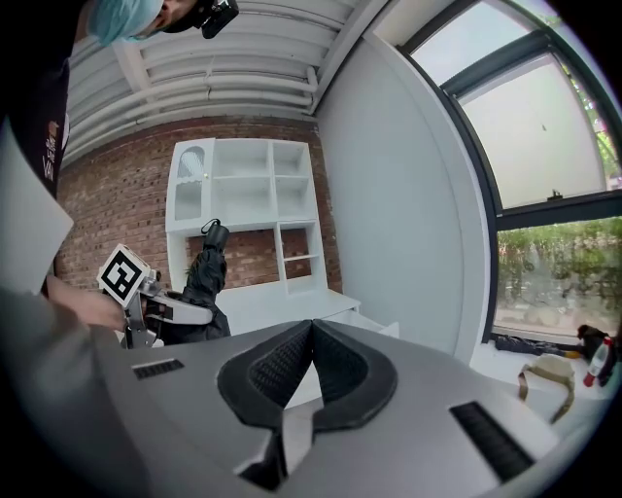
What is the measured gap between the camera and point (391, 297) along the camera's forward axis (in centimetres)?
88.6

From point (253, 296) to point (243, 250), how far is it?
37.8cm

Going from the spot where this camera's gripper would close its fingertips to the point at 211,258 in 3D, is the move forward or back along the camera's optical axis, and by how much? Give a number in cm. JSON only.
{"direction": "forward", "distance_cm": 13.1}

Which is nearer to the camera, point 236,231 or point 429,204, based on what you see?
point 429,204

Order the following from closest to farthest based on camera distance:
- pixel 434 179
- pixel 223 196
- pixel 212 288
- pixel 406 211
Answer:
1. pixel 212 288
2. pixel 434 179
3. pixel 406 211
4. pixel 223 196

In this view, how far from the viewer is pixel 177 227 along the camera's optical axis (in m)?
0.71

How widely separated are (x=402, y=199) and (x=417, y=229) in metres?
0.19

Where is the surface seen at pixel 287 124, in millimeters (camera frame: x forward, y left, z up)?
(1353, 281, 1392)

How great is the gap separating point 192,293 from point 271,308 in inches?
24.64

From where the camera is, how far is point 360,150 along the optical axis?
3.200 ft

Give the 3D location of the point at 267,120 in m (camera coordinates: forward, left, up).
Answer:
(1.275, 0.487, 1.401)

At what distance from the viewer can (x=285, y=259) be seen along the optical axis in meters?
0.96

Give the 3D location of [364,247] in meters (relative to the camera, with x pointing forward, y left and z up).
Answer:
(1.091, -0.404, 0.003)

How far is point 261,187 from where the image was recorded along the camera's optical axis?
1.08 meters

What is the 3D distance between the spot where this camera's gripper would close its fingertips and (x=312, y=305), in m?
0.71

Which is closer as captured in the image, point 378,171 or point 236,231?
point 378,171

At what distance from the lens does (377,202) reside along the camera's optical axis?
3.011 ft

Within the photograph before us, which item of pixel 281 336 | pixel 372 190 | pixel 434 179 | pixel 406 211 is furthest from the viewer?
pixel 372 190

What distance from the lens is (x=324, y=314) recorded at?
0.65m

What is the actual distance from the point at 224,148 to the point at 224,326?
4.114 feet

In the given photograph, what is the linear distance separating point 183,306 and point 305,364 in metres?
0.21

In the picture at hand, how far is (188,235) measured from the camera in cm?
90.3

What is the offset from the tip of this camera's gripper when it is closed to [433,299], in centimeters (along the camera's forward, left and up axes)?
(50.9, -64.1, -21.3)

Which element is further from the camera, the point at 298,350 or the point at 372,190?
the point at 372,190

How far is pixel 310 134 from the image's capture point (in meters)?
1.45

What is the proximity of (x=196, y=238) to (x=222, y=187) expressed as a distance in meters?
0.46

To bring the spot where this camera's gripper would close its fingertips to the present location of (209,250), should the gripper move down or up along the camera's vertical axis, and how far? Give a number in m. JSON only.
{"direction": "up", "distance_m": 0.048}
